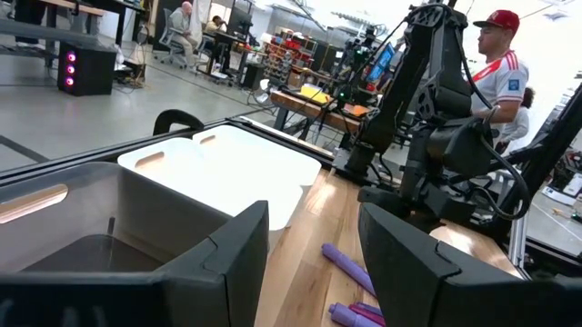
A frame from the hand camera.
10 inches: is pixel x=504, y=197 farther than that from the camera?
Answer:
Yes.
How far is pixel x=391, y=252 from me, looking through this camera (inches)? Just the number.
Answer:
3.2
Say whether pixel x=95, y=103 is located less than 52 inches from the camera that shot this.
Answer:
No.
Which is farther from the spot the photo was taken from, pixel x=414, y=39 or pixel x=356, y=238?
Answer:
pixel x=414, y=39
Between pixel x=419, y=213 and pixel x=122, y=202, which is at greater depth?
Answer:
pixel x=419, y=213
